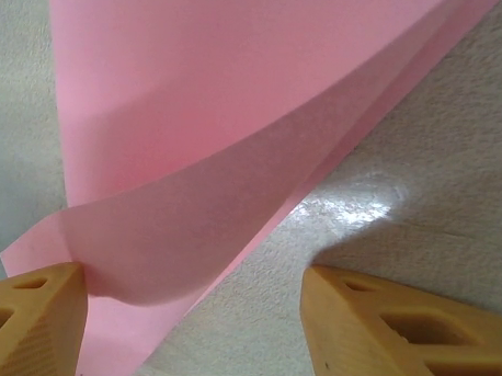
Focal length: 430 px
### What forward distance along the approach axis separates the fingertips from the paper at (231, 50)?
approx. 0.7 cm

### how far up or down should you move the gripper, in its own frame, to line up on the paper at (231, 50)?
up: 5.0 cm

